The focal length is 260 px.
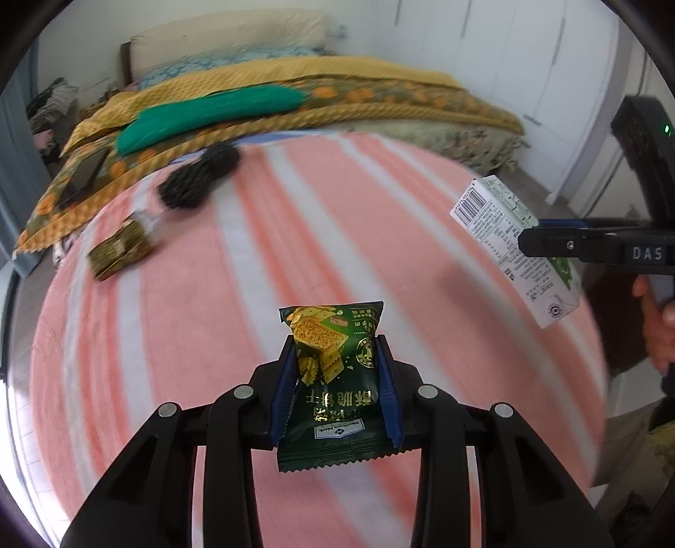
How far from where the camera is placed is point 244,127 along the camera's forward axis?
1.192ft

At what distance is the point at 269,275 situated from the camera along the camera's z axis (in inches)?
8.02

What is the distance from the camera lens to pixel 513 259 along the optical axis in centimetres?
15.4

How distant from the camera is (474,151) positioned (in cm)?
76.7

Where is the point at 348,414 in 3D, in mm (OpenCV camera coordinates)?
(5, 52, 94)

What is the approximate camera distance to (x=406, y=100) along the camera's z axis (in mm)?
523

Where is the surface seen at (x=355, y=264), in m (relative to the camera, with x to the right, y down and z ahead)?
(0.015, -0.015, 0.219)

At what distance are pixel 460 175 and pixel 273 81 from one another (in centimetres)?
66.0

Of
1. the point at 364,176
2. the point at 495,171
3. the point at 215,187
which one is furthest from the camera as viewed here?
the point at 495,171

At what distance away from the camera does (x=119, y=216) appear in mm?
229

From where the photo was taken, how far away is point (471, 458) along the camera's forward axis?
118 millimetres

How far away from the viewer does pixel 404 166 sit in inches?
13.50

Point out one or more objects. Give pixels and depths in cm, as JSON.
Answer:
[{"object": "crumpled gold foil wrapper", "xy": [120, 251], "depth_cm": 17.8}, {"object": "pink-and-white striped tablecloth", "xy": [261, 261], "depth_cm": 21.1}]

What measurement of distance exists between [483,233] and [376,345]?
11.8 cm

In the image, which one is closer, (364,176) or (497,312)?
(497,312)

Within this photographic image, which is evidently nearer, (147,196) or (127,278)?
(127,278)

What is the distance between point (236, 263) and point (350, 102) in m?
0.46

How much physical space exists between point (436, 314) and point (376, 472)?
12.8cm
